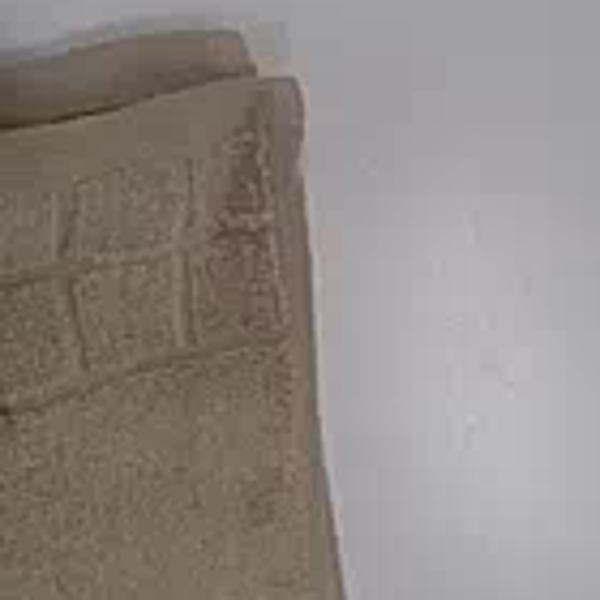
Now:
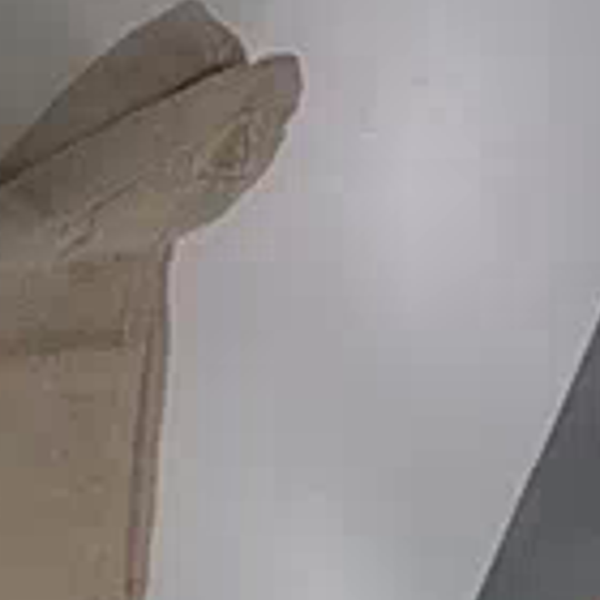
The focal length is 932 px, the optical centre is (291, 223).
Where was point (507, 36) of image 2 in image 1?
out of view
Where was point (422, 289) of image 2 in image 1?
out of view
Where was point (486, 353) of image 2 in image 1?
out of view
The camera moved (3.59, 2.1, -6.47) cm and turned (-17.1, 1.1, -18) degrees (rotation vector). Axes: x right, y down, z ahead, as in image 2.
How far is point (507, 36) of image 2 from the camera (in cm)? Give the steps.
Same point in image 1: out of view, so can't triangulate
Estimated depth ≈ 39.5 cm
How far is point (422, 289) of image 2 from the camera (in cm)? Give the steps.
Same point in image 1: out of view, so can't triangulate
Estimated depth ≈ 47.3 cm
